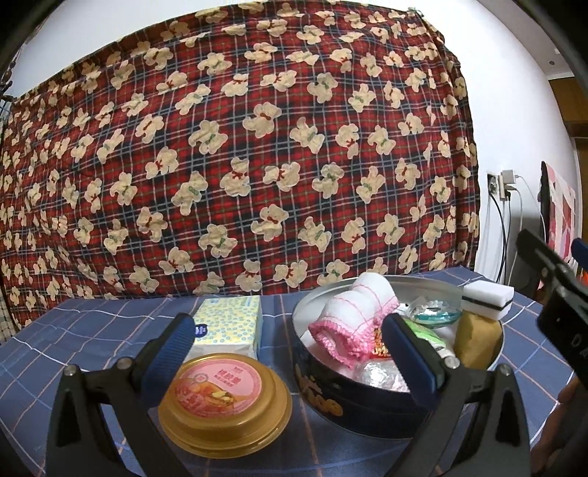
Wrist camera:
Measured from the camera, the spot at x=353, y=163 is 17.4 inches away.
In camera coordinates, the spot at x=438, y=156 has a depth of 18.3 inches.
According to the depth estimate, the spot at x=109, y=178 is 13.8 inches from the camera.
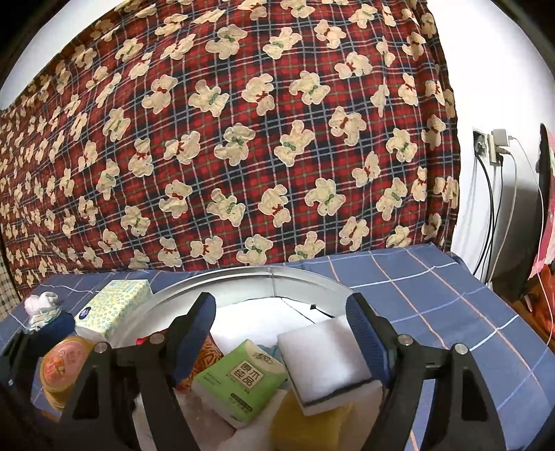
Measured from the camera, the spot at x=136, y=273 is 15.7 inches away.
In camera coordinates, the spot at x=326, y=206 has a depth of 15.4 inches.
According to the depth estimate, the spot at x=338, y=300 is 9.1 inches from the camera.
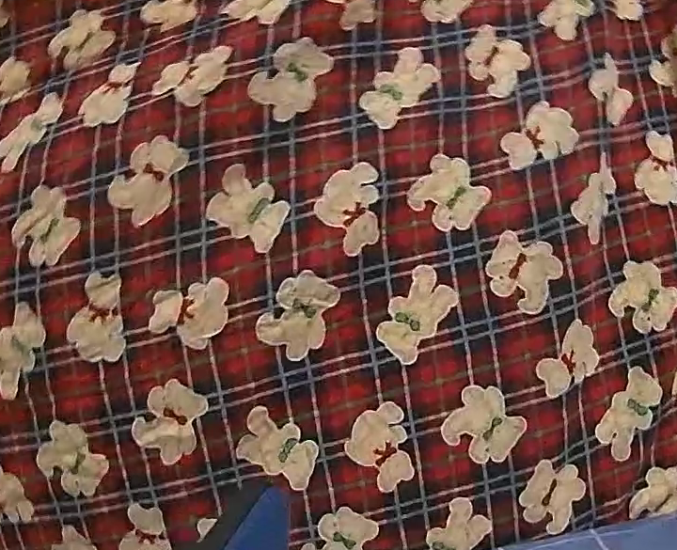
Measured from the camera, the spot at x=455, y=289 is 19.8 inches away.
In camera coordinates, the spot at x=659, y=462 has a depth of 18.7 inches.
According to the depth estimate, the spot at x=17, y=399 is 18.7 inches from the camera.
